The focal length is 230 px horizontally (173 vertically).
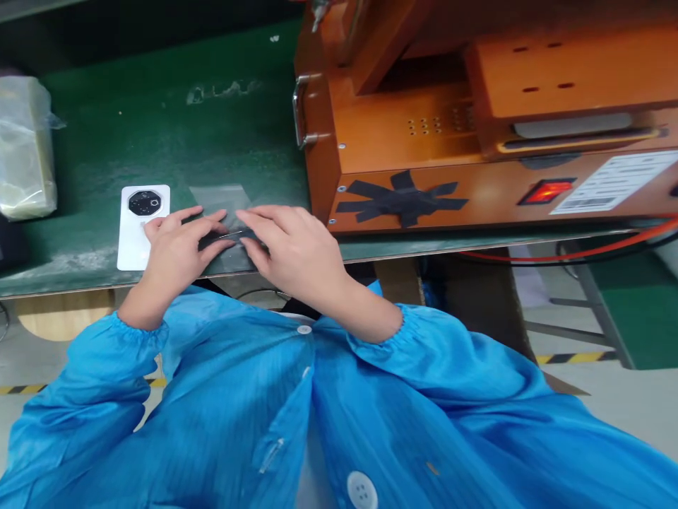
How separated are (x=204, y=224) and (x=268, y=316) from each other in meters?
0.247

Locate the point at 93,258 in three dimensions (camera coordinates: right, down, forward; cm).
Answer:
(-32.2, 0.7, 20.9)

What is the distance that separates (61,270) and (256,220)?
30.6cm

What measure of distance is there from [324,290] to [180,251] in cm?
15.4

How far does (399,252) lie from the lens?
367mm

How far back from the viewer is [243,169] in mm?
306

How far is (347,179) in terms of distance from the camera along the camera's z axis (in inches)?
9.48

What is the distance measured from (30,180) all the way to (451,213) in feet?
1.655

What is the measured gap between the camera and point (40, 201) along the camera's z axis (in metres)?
0.160

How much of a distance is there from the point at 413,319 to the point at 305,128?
311 mm

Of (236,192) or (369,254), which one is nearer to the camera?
(236,192)

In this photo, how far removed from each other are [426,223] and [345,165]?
0.420ft

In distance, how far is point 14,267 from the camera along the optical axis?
0.161 meters

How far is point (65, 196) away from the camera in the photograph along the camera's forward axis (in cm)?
20.2

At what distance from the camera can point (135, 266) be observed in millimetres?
231

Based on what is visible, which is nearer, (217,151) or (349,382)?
(349,382)

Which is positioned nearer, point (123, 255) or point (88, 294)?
point (123, 255)

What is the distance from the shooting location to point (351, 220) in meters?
0.280

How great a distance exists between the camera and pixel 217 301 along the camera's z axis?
402 mm

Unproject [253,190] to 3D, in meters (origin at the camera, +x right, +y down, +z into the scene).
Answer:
(-0.106, -0.119, 0.305)

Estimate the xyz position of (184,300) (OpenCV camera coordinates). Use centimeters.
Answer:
(-28.8, 12.8, 38.6)
